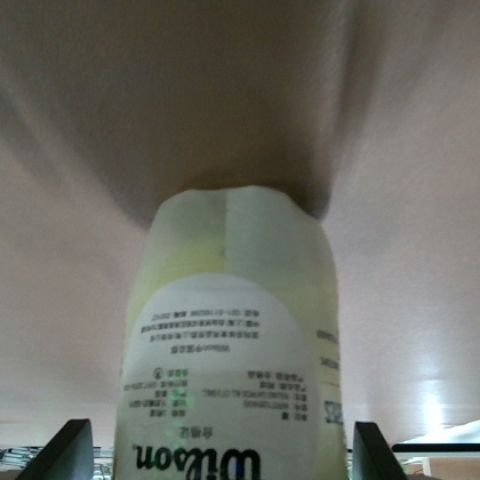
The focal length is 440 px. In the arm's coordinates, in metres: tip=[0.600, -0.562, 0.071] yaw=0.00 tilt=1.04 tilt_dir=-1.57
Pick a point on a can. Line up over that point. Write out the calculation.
Can: at (230, 389)
Where the gripper would land: (224, 253)
Error right in the image ≈ 0.006 m
Error up in the image ≈ 0.059 m, after correcting for the viewing angle (in raw pixels, the point is below the landing spot)
Image right, in the arm's axes = (cos(yaw), sin(yaw)) = (cos(0.00), sin(0.00)) = (1.000, 0.000)
Image up, in the arm's axes = (-sin(yaw), cos(yaw)) = (0.000, 1.000)
Move = error right × image right + error up × image up = 0.006 × (1.000, 0.000) + 0.059 × (0.000, 1.000) = (0.006, 0.059) m
Target = tip + move = (0.600, -0.562) + (0.006, 0.059) = (0.606, -0.503) m
Distance to move = √(0.006² + 0.059²) = 0.059 m
Already lined up (within 0.02 m)? 0.059 ≥ 0.02, so no
